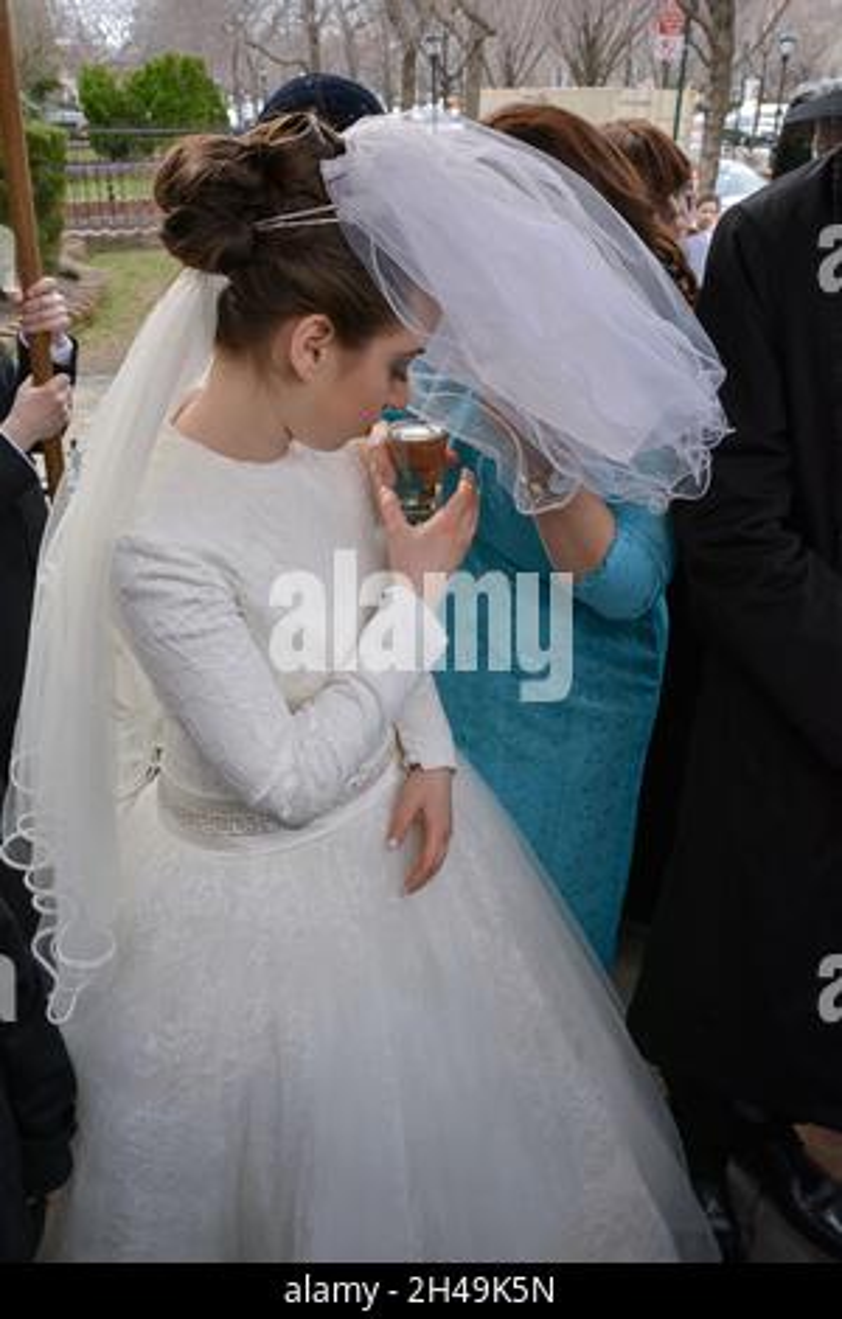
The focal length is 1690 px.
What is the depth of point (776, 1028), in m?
2.13
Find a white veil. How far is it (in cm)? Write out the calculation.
Location: (531, 312)
Endpoints: (357, 124), (697, 495)
Size in the image = sqrt((697 - 357)^2 + (495 - 124)^2) = 503 px
Actual size ≈ 52.7 cm
Depth = focal length * actual size / size in the image = 1690 * 52.7 / 503 = 177.1 cm
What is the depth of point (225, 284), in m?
1.78
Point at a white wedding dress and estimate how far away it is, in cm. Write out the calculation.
Location: (326, 955)
Endpoints: (164, 433), (439, 1258)
Size in the image = sqrt((439 - 164)^2 + (1258 - 433)^2) = 870 px
Actual size ≈ 99.4 cm
Depth = focal length * actual size / size in the image = 1690 * 99.4 / 870 = 193.1 cm
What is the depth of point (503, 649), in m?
2.27
